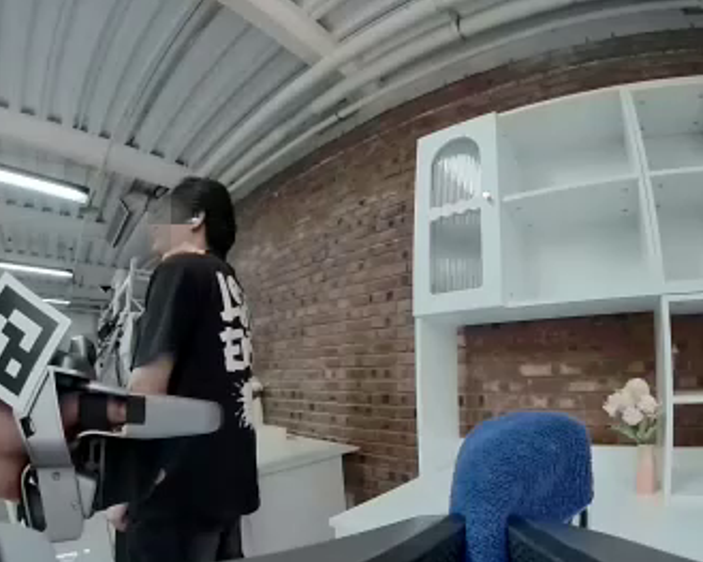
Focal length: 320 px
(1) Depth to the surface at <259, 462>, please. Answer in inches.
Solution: Approximately 46.8 inches.
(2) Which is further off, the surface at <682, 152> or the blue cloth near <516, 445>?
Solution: The surface at <682, 152>.
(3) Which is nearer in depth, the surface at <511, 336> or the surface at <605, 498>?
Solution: The surface at <605, 498>.
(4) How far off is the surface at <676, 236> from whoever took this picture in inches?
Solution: Approximately 25.8 inches.
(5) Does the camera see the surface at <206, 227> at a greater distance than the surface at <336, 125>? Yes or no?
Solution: No.
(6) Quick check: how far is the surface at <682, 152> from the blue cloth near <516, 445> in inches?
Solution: Approximately 48.7 inches.
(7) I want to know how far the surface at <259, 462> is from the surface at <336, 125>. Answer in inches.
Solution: Approximately 74.6 inches.
